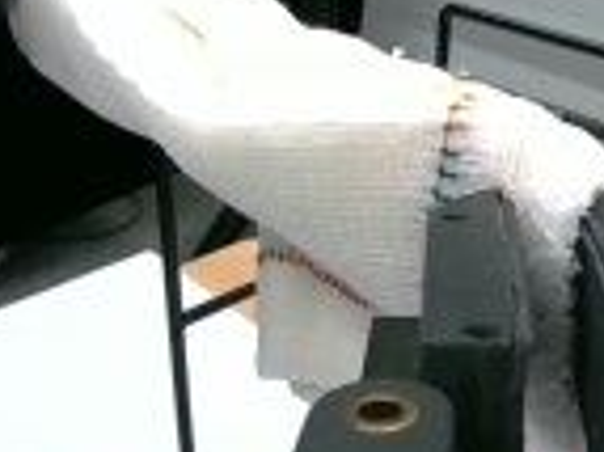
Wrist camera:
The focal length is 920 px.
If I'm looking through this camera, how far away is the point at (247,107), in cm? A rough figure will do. 14 centimeters.
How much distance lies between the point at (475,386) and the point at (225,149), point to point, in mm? 76 millimeters.
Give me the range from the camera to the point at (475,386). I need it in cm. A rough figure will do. 7 centimeters.
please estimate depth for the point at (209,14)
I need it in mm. 169 millimeters.
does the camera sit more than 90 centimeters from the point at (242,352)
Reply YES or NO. NO.
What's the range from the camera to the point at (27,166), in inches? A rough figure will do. 69 inches.
